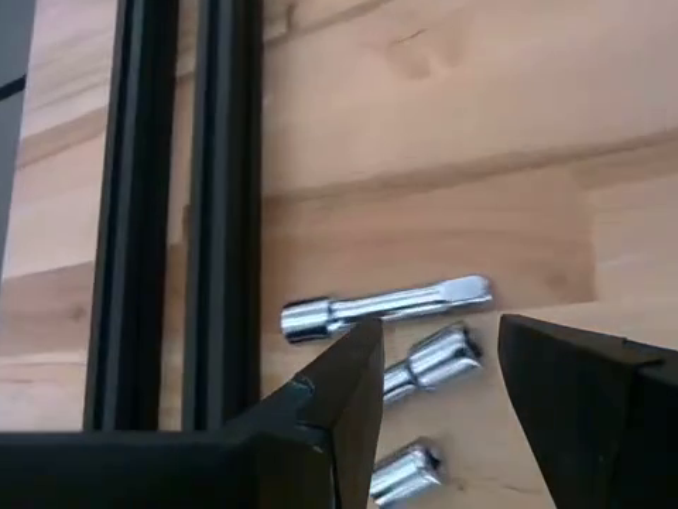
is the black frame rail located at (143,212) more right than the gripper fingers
No
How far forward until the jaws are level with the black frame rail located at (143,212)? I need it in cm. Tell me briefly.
Looks like 10.3 cm.
